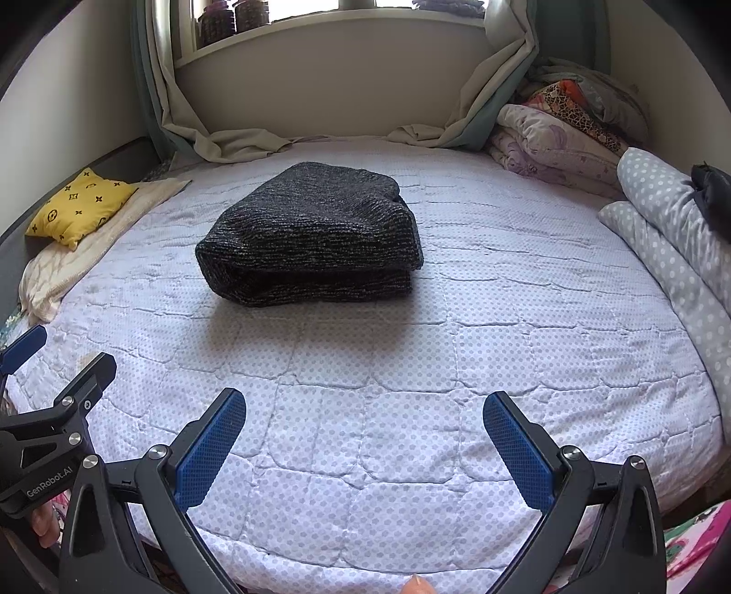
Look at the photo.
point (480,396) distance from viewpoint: 203 millimetres
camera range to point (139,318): 305 millimetres
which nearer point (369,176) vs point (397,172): point (369,176)
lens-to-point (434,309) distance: 278 millimetres
